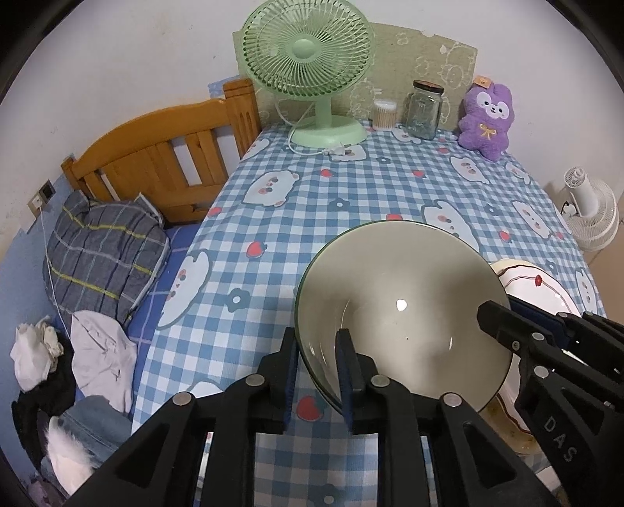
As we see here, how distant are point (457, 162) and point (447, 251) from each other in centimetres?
39.8

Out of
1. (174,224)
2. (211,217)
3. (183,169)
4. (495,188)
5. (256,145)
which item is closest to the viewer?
(211,217)

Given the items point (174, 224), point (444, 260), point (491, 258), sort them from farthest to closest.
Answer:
1. point (174, 224)
2. point (491, 258)
3. point (444, 260)

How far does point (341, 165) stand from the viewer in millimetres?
384

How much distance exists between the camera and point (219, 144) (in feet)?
1.940

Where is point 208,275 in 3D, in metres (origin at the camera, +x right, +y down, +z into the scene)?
(-0.124, 0.004, 0.261)

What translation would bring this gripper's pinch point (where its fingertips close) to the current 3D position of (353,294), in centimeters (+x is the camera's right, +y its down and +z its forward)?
(2.5, -2.1, 2.4)

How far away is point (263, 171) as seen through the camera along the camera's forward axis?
0.386 meters

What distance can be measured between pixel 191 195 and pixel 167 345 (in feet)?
2.243

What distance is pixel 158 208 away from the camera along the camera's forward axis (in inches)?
30.36

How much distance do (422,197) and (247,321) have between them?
0.987 feet

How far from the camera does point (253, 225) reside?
30.6cm

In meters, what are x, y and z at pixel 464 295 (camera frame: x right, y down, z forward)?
(0.101, 0.015, 0.138)

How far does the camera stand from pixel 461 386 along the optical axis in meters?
0.111

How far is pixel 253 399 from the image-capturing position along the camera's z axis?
68 mm

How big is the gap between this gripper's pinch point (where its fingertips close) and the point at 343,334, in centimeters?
3.1

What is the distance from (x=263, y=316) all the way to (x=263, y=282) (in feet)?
0.132

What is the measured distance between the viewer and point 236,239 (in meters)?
0.291

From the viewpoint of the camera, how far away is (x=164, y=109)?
18.25 inches

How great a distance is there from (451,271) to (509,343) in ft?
0.218

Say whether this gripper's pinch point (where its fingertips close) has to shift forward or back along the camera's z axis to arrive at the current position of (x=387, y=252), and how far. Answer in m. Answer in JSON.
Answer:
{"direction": "forward", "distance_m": 0.024}

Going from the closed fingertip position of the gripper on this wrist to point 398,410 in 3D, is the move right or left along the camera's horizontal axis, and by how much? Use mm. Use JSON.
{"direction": "right", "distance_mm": 25}

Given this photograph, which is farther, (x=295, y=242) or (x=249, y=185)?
(x=249, y=185)

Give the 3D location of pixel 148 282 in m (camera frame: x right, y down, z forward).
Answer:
(-0.520, 0.030, 0.619)

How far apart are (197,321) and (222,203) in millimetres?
195

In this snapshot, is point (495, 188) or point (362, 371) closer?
point (362, 371)

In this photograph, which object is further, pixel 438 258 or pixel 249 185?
pixel 249 185
